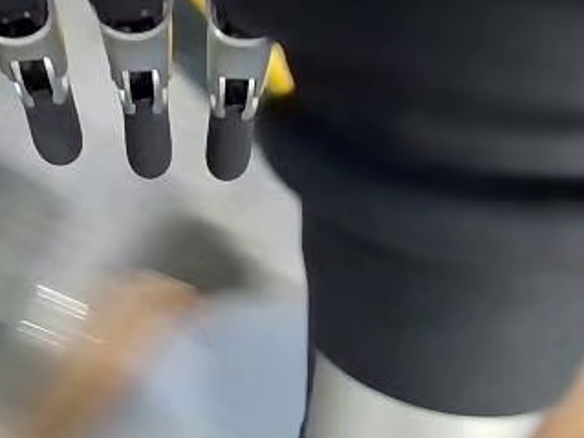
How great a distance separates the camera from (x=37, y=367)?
49.8 centimetres

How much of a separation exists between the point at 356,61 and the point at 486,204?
2.3cm

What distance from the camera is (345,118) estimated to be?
0.076 m

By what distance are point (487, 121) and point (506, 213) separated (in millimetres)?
12

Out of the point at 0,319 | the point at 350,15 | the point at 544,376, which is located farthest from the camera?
the point at 0,319

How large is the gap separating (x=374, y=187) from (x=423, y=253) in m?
0.011

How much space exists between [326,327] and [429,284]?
0.018 meters

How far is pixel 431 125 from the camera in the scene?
0.231ft

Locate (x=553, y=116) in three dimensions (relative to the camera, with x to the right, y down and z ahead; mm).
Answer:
(28, -11, 68)

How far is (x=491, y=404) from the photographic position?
8.7 centimetres

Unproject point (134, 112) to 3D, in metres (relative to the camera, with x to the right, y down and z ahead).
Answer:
(-0.049, -0.032, 0.172)

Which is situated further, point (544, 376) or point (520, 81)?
point (544, 376)

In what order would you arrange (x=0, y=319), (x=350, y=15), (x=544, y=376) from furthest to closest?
(x=0, y=319) → (x=544, y=376) → (x=350, y=15)

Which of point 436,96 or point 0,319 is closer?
point 436,96

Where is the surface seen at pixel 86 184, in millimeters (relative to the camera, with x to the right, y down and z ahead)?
(-210, -37, 556)

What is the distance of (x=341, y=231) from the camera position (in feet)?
0.270

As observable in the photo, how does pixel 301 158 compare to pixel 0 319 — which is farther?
pixel 0 319

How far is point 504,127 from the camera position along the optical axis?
68 millimetres

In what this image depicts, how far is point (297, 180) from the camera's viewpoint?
0.273 feet

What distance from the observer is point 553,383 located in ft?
0.293

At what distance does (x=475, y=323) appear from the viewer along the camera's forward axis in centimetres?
8.1

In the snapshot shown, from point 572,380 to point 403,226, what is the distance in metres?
0.043

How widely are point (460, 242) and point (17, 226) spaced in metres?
0.516
